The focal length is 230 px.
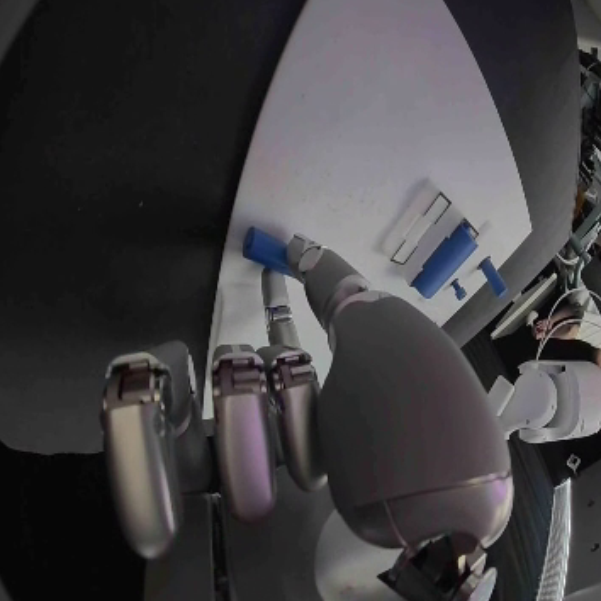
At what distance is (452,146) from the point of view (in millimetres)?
122

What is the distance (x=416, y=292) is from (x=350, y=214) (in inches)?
5.47

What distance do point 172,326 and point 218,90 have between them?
135 millimetres

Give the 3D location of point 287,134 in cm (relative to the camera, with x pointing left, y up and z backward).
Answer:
(0.8, 6.4, -10.1)

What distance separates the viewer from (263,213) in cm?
12.6

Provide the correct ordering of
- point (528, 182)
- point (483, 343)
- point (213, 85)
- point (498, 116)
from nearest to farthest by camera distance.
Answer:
point (213, 85) → point (498, 116) → point (528, 182) → point (483, 343)

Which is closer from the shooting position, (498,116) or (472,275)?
(498,116)

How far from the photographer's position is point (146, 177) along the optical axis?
3.70 inches

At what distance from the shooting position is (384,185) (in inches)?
5.28

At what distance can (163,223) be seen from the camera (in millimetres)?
113

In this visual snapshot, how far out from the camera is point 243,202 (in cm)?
11.8

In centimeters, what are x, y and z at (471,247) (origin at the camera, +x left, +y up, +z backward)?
(-13.7, 3.8, -15.2)

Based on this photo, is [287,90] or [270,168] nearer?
[287,90]

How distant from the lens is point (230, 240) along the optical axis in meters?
0.130

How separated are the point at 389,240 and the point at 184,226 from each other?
14.3 centimetres

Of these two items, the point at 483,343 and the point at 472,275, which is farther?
the point at 483,343

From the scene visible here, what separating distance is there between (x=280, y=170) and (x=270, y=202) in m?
0.016

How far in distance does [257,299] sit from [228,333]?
0.124ft

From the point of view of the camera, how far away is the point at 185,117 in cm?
8.4

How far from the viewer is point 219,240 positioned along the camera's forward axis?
0.133 m

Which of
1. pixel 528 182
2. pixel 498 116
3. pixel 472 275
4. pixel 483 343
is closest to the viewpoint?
pixel 498 116

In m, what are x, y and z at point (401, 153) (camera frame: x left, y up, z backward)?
(-0.059, 0.073, -0.120)

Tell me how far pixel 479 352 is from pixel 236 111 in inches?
85.96
